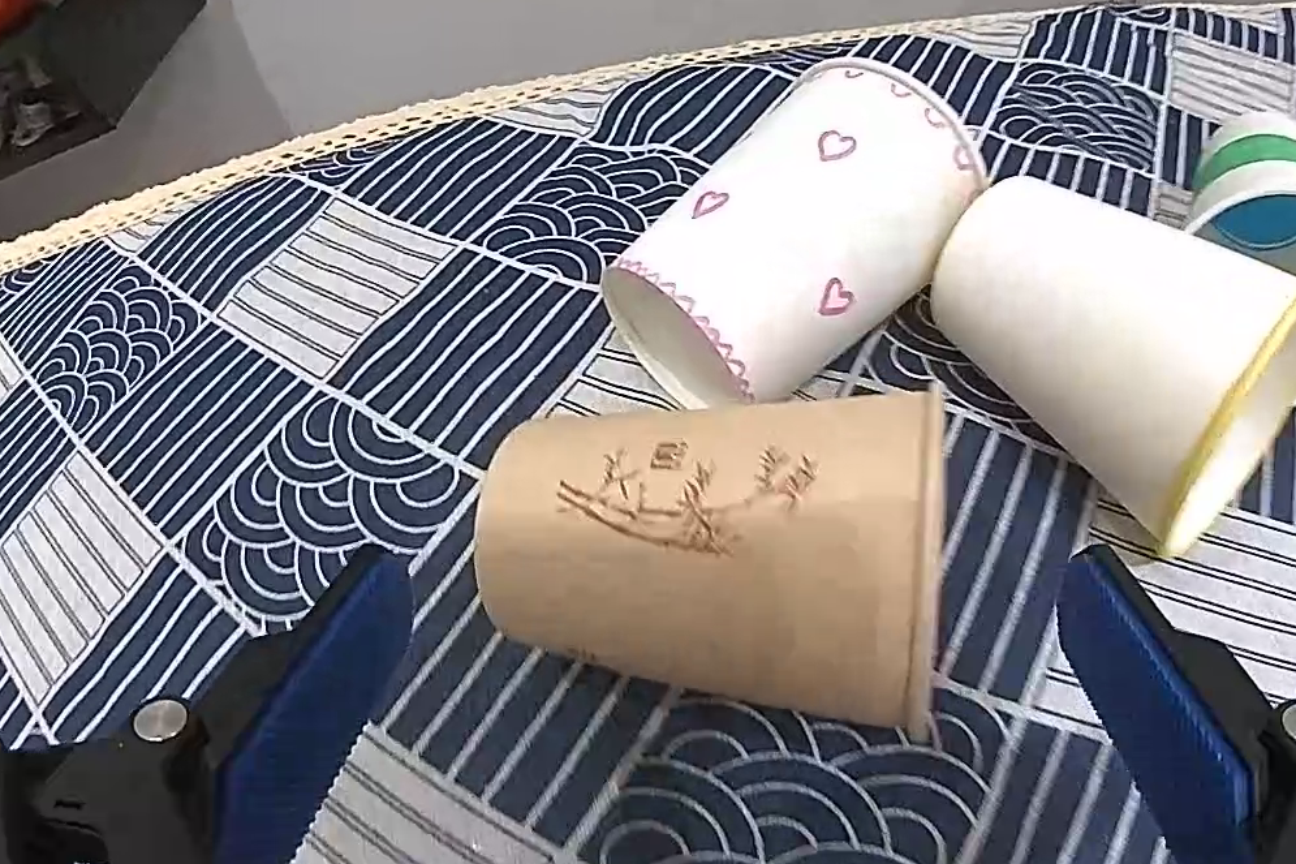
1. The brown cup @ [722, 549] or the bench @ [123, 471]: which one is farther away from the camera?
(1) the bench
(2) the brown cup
1
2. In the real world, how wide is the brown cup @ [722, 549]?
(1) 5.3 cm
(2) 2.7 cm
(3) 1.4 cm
1
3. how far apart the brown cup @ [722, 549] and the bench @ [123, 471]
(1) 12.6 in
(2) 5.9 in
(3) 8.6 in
3
